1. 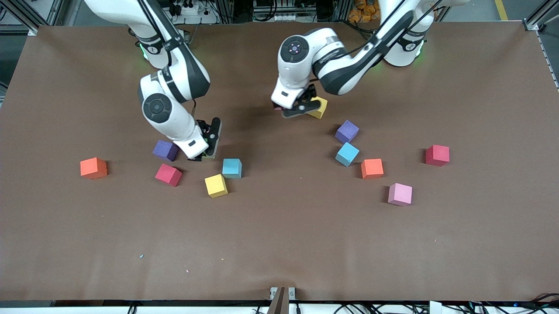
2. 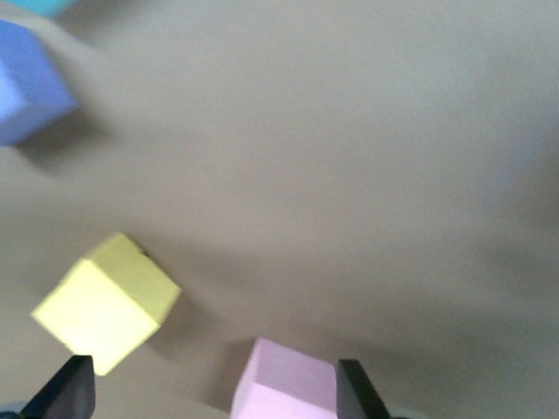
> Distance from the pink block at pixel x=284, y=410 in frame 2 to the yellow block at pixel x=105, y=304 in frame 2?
About 131mm, straight-line.
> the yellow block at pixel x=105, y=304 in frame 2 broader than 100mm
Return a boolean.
False
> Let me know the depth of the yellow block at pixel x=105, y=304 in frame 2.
Around 258mm.
